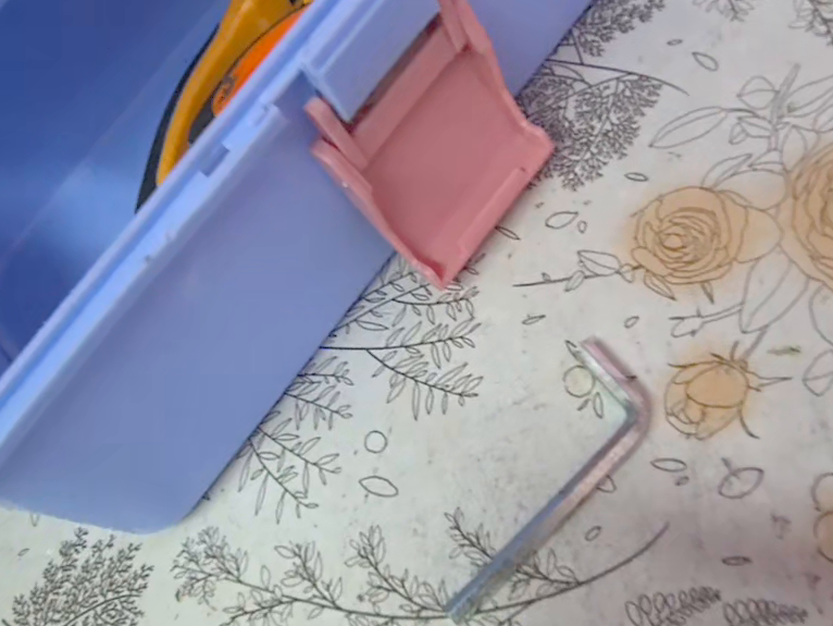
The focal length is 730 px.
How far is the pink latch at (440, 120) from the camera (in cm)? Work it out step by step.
Real size ~ 4.9 cm
Endpoints: (363, 213), (495, 54)
Apparent size = sqrt((495 - 363)**2 + (213 - 54)**2) = 207 px
Depth = focal length * real size / apparent size = 730 * 4.9 / 207 = 17.3 cm
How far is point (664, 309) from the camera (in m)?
0.18
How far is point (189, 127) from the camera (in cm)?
23.7
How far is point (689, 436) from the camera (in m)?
0.17
